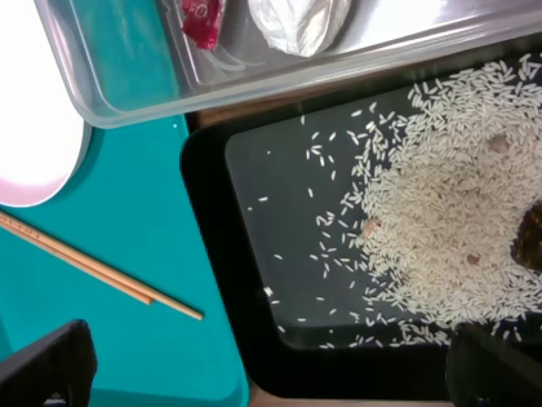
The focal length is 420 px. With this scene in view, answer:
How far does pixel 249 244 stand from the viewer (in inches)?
11.92

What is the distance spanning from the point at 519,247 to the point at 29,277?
41.3 centimetres

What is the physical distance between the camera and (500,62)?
0.704ft

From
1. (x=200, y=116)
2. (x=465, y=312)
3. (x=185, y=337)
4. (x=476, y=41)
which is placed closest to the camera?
(x=476, y=41)

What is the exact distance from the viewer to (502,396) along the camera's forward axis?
74 millimetres

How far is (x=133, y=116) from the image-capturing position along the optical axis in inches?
7.37

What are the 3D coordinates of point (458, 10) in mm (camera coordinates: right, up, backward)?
(98, 100, -214)

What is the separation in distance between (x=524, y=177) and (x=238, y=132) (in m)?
0.171

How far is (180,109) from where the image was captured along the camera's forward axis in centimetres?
17.7

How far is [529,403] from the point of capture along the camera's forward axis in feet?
0.219

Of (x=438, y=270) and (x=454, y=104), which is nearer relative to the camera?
(x=454, y=104)

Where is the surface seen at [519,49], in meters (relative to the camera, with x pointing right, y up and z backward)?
(0.126, 0.078, -0.210)

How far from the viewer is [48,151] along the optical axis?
1.122 ft

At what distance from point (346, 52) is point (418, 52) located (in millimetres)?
107

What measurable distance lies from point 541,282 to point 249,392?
221 millimetres

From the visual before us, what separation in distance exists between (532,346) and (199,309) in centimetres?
23.1

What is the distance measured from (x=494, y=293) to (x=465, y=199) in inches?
2.41

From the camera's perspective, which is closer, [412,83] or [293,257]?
[412,83]

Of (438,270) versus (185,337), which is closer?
(438,270)

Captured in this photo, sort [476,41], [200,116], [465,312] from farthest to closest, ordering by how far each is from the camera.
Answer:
[200,116] → [465,312] → [476,41]

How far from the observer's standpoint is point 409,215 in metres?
0.254

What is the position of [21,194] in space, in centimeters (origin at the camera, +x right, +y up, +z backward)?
(-21.3, 0.8, -35.3)

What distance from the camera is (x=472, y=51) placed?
8.50 inches
